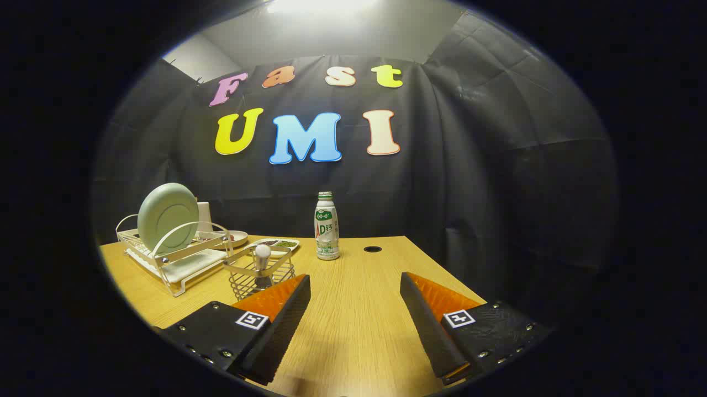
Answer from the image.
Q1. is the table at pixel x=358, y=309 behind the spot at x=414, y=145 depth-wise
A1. nope

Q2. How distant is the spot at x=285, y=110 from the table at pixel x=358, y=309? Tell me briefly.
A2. Estimated: 1000 mm.

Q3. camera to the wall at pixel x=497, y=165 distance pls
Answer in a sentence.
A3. It's 522 mm away.

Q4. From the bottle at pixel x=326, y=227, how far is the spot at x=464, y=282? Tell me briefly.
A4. Looks like 679 mm.

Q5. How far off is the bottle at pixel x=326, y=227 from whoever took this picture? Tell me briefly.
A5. 435 mm from the camera.

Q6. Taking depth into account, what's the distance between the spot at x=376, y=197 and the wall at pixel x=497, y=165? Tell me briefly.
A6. Looks like 553 mm.

